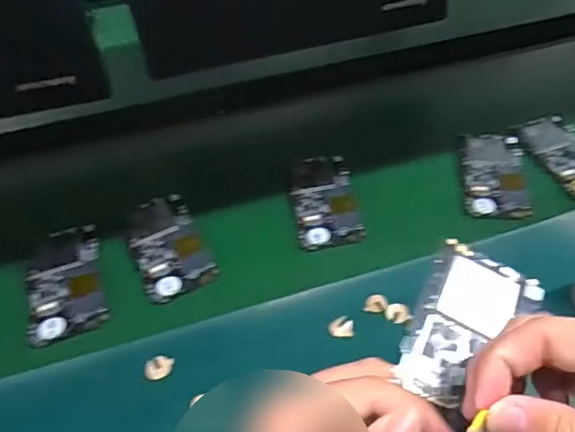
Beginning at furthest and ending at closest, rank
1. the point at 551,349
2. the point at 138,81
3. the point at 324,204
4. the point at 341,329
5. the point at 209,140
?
1. the point at 209,140
2. the point at 138,81
3. the point at 324,204
4. the point at 341,329
5. the point at 551,349

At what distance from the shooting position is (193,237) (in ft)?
1.77

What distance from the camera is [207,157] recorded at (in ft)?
2.32

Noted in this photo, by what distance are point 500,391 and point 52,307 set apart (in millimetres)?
403

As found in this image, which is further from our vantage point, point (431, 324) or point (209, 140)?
point (209, 140)

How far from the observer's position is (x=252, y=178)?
0.74m

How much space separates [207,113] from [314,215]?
0.23 meters

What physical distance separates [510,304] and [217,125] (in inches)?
18.74

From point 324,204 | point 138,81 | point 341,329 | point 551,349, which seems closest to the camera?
point 551,349

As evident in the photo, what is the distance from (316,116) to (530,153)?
0.28 m

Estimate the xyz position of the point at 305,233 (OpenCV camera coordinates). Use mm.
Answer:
(18, 17, 535)

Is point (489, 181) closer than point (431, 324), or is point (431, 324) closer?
point (431, 324)

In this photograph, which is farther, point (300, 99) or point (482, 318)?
point (300, 99)

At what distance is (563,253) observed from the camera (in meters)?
0.48

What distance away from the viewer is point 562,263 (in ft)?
1.56

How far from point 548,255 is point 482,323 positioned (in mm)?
217

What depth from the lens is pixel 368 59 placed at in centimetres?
72.7

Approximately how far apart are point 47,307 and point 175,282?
0.11 m

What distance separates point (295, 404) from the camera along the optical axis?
0.25 m

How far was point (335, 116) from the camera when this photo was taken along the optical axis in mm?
753

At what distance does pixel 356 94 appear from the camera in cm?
75.0

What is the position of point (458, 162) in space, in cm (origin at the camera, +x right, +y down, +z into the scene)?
(18.5, -5.8, 58.2)

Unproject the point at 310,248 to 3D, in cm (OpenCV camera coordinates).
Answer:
(2.2, 3.1, 52.9)
